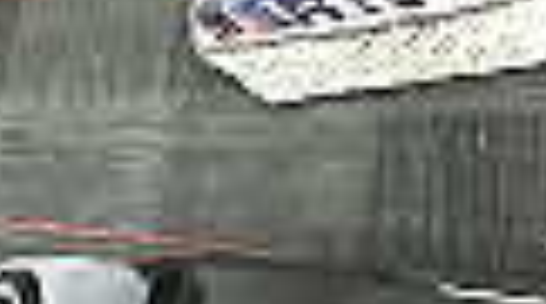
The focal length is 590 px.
The distance from the camera to the spot at pixel column 91, row 23 exceeds that to the spot at pixel column 401, row 91 by 27.0 centimeters.
Of the spot at pixel column 535, row 10 and the spot at pixel column 340, row 97, the one sitting further away is the spot at pixel column 340, row 97.
The distance from the camera to the spot at pixel column 353, row 43 comes out to 65.2 centimeters.
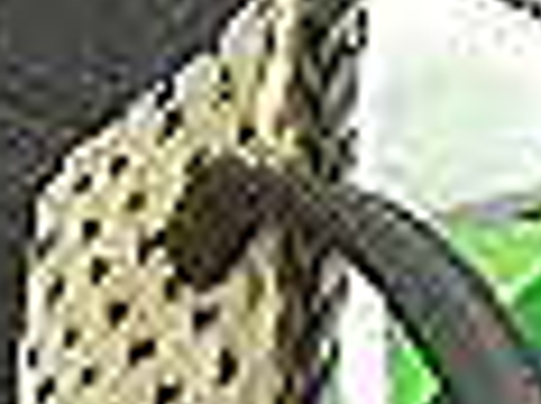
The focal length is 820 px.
Of the spot at pixel column 13, row 298 and the spot at pixel column 105, row 22, the one sitting further away is the spot at pixel column 105, row 22.
The distance from the camera to the spot at pixel column 13, row 289 comes out to 84.3 centimeters.
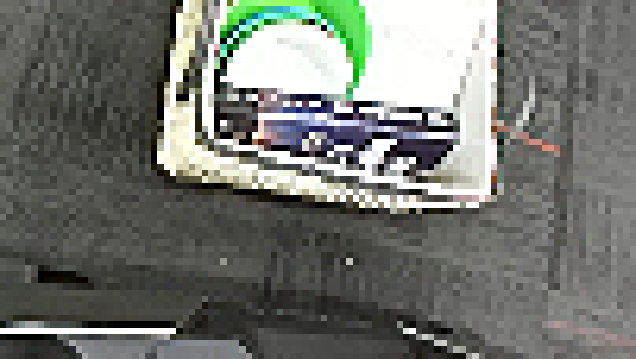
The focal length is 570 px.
Of the spot at pixel column 626, row 311 and the spot at pixel column 53, row 59, the one sitting further away is the spot at pixel column 626, row 311.
The distance from the camera to the dark printed packet at column 336, row 135 comes out to 57.7 centimeters.
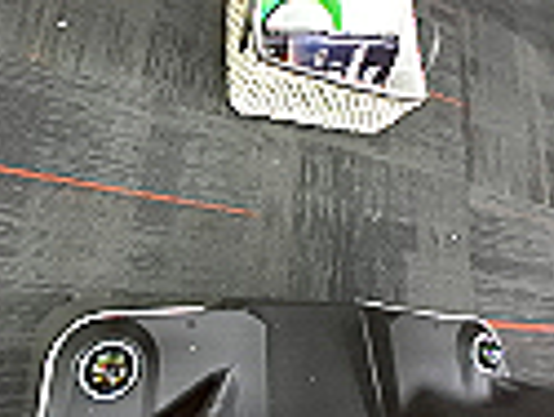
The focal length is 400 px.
Of the basket at column 321, row 59 and the spot at pixel column 339, row 144, the one sitting further away is the spot at pixel column 339, row 144.
The distance from the camera to the spot at pixel column 330, row 188 comes out to 90.6 centimeters.
